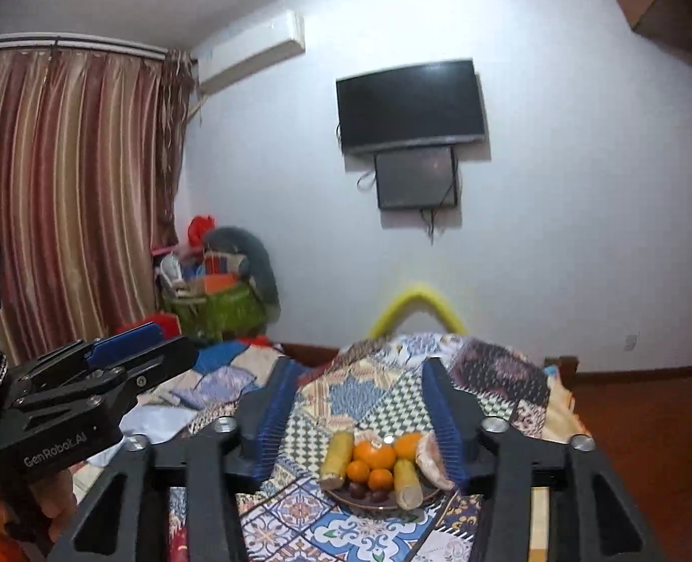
1. Looking at this photo, is point (261, 324) farther from the camera than point (512, 101)? Write 1 for yes and 0 for no.
1
2. Say the depth of point (587, 158). No need to be exact.
3 feet
3. Need to know the nearer one: point (486, 181) or point (258, 330).
point (486, 181)
4. Work out how far point (534, 287) is from the camera's viewpoint. No need to be exact.
4 feet
